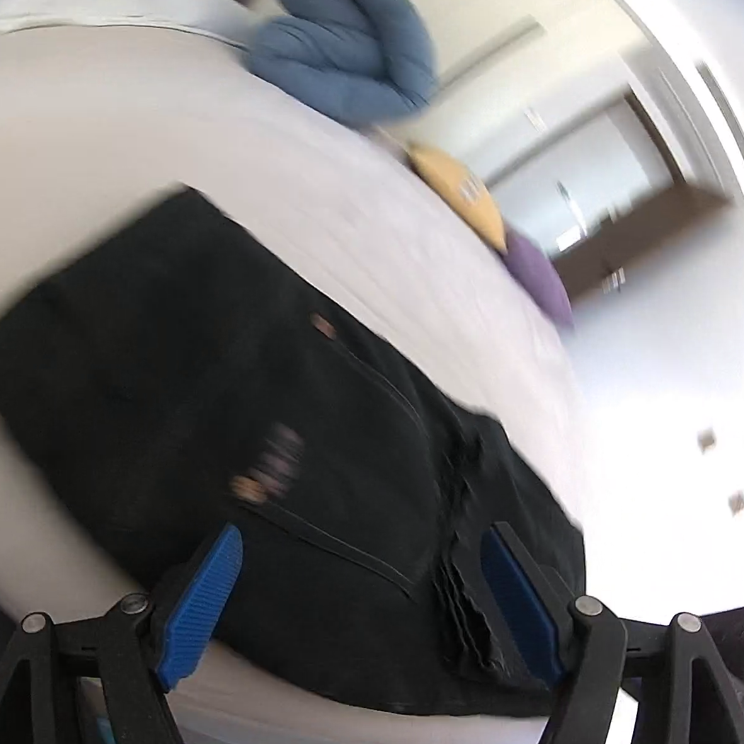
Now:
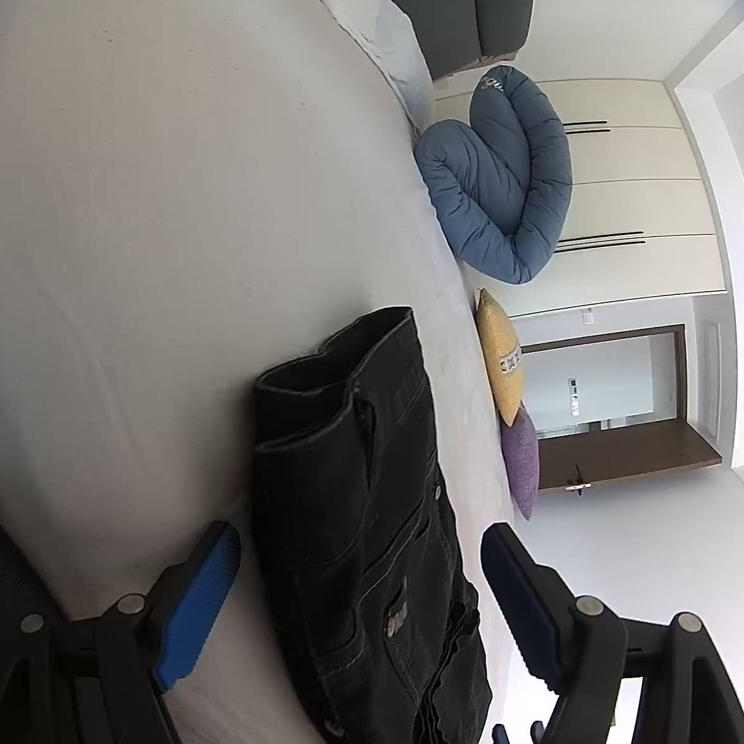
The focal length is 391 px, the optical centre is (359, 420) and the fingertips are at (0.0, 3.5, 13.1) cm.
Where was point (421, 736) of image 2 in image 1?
[442, 615]
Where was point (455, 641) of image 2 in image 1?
[463, 479]
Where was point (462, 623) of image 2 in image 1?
[465, 457]
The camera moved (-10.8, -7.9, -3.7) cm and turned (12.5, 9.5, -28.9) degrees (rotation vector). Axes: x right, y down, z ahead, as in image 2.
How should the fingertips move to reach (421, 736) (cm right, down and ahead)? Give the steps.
Same point in image 1: (442, 615)
Lens distortion: too large to triangulate
Depth by eye ≈ 20.7 cm
Right of the camera ≈ 4.4 cm
Down from the camera ≈ 22.5 cm
From the fingertips = (right, down, depth) - fingertips = (4.4, 22.5, 20.7) - (0.0, 3.5, 13.1) = (4.4, 19.0, 7.6) cm
Between the fingers? no
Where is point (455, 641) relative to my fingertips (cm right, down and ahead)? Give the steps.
Same point in image 1: (463, 479)
Lens distortion: too large to triangulate
Depth by eye ≈ 30.5 cm
Right of the camera ≈ 8.7 cm
Down from the camera ≈ 20.0 cm
From the fingertips = (right, down, depth) - fingertips = (8.7, 20.0, 30.5) - (0.0, 3.5, 13.1) = (8.7, 16.5, 17.4) cm
Between the fingers? no
